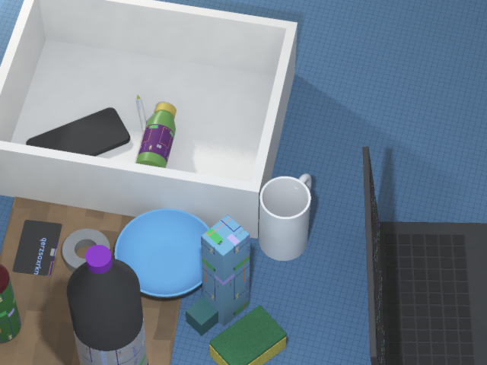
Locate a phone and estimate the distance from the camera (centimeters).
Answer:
(86, 134), 219.1 centimeters

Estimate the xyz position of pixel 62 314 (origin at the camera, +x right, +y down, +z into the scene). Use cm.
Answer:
(-24.7, 18.0, 203.6)

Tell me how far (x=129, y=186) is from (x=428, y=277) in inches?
16.93

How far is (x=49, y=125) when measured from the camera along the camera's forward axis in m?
2.21

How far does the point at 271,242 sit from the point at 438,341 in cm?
26.4

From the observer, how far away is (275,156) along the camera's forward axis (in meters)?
2.18

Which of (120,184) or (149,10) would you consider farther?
(149,10)

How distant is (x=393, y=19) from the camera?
7.640 ft

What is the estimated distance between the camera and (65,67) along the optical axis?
7.447 feet

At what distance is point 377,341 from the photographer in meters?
1.81

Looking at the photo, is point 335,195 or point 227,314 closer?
point 227,314

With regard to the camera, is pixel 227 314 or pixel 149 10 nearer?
pixel 227 314

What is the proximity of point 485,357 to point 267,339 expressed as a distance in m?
0.29

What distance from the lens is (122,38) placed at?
88.93 inches

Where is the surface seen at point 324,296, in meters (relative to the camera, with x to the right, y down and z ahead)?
(0.112, 0.157, 2.057)

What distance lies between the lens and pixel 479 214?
6.995 ft

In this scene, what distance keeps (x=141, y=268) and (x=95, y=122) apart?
0.26 m

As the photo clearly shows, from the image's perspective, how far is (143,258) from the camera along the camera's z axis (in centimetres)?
208.1

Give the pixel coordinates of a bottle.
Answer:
[106,311]
